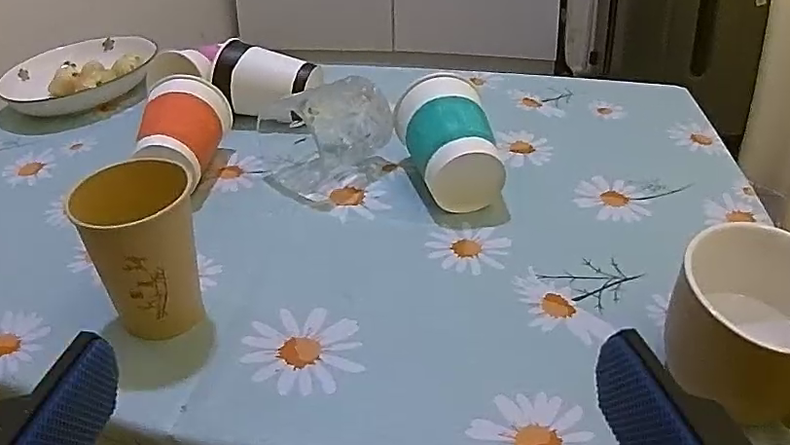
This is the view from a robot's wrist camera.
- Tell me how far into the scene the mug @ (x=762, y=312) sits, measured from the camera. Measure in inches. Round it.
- Approximately 11 inches
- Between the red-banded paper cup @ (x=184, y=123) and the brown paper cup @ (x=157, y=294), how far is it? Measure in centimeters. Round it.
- Approximately 18 centimeters
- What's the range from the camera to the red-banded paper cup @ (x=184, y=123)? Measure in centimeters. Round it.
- Approximately 45 centimeters
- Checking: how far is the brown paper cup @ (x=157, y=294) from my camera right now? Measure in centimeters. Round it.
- Approximately 31 centimeters
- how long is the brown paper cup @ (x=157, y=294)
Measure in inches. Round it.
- Approximately 4 inches
